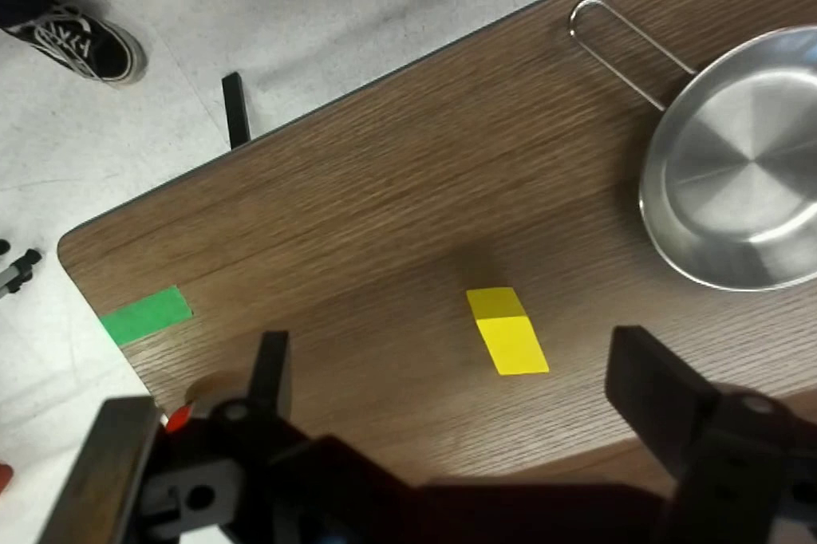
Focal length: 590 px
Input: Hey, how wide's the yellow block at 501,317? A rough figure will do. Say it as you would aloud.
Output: Twenty-seven millimetres
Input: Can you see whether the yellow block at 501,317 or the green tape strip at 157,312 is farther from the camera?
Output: The green tape strip
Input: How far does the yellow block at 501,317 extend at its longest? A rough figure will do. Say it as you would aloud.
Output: Fifty-four millimetres
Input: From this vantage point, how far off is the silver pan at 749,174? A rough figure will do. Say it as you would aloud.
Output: Three hundred sixteen millimetres
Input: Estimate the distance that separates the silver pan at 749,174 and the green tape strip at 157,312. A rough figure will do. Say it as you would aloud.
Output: Three hundred fifty-three millimetres
